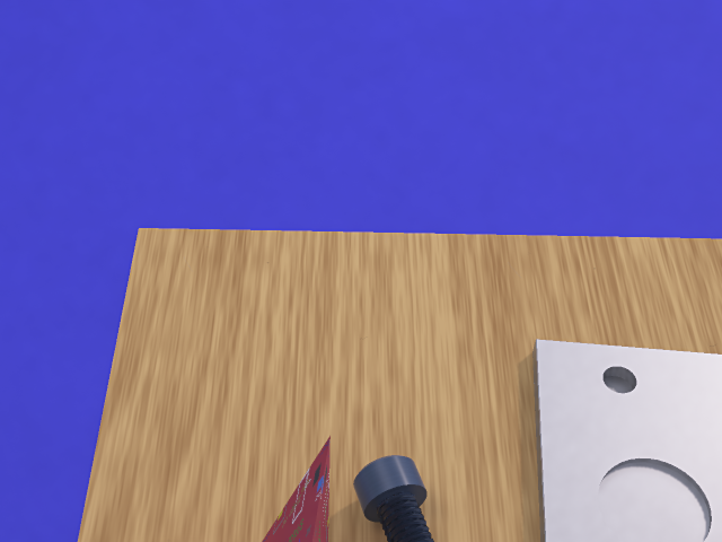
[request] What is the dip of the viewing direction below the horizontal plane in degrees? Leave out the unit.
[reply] 48
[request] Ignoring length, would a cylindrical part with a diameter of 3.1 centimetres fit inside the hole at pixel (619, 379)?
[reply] Nope
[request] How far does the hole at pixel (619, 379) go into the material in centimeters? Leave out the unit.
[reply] 0.9
